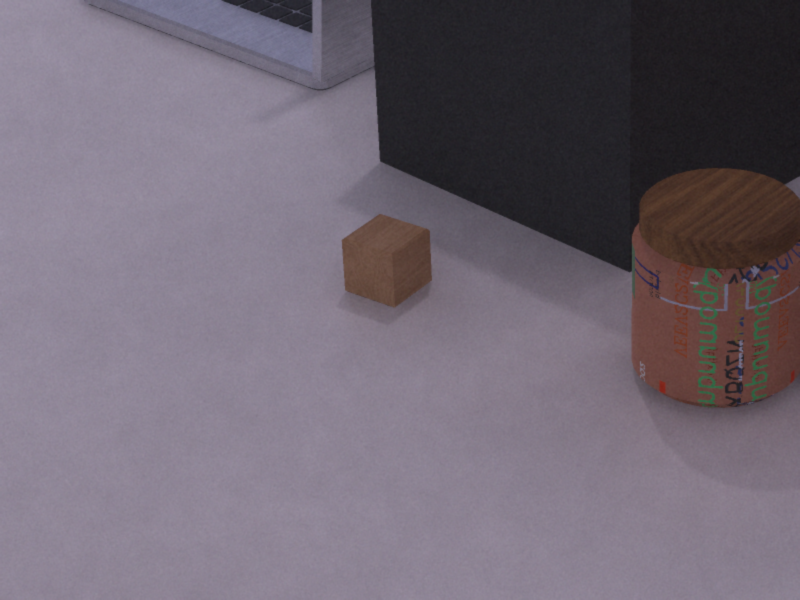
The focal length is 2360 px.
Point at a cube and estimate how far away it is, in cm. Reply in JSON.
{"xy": [387, 260], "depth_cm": 126.5}
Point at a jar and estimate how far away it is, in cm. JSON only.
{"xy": [717, 287], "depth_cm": 114.0}
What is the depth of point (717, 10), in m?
1.272
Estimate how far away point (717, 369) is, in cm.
116.4
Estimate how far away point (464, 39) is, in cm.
132.5
